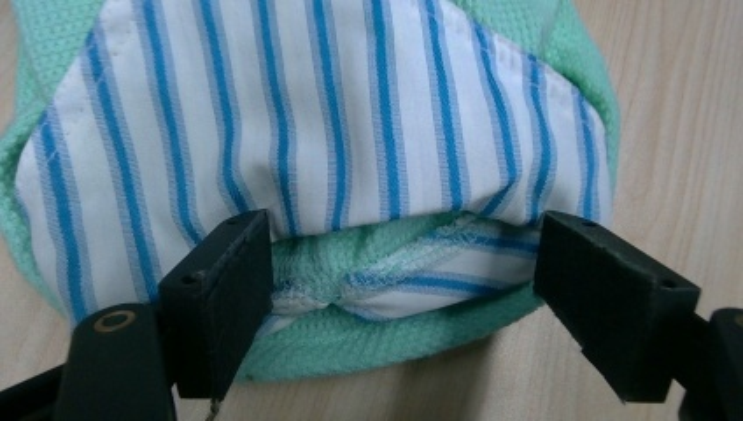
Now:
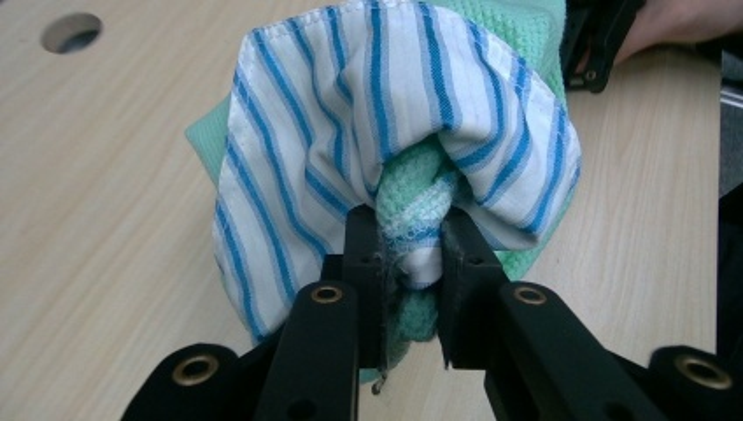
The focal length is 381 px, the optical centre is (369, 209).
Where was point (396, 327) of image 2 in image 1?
moved
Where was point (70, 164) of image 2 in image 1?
out of view
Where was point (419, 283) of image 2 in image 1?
moved
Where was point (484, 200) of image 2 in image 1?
moved
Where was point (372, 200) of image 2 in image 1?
moved
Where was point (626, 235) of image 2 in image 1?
[691, 105]
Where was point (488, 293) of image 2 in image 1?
on the gripper
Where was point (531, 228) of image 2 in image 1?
moved
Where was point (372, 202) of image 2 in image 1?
moved
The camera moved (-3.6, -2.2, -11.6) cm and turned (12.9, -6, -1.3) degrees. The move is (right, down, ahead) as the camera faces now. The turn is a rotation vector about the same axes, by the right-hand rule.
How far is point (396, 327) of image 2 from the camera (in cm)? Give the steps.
Same point in image 1: it moved, so can't triangulate
Depth: about 9.5 cm
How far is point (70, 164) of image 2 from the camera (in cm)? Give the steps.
Same point in image 1: out of view, so can't triangulate
Depth: about 26.5 cm
